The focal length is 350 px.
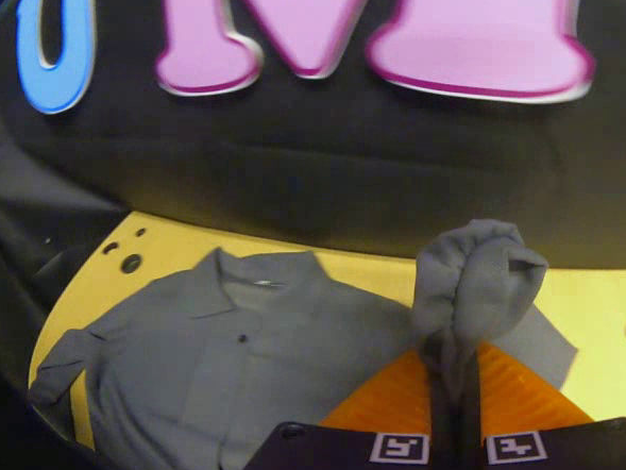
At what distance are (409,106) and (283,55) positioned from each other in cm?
9.6

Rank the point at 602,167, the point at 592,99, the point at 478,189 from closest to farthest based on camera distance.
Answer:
the point at 592,99
the point at 602,167
the point at 478,189

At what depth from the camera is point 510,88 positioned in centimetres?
16.3

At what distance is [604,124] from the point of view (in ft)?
0.512

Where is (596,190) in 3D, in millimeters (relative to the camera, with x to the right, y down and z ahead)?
(236, -38, 212)

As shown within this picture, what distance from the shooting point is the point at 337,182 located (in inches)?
12.21

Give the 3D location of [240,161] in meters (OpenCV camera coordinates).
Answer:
(-0.075, -0.078, 0.329)

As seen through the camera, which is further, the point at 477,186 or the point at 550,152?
the point at 477,186

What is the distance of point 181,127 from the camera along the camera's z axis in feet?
1.022

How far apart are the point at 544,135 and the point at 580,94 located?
0.047m

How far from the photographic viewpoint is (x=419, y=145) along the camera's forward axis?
0.236m

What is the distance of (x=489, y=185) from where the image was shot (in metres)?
0.251

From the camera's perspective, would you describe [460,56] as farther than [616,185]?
No

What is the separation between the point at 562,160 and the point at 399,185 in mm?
142

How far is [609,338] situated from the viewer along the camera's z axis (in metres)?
0.227

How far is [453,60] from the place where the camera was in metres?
0.162

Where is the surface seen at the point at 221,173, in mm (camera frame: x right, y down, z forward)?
(-104, -70, 363)

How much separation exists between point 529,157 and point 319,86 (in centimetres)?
16.8

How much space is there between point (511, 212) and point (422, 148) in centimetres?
11.8

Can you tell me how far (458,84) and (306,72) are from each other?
3.96 inches

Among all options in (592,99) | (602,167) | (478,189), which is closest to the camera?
(592,99)

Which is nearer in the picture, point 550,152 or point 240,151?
point 550,152

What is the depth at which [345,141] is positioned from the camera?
0.845 ft
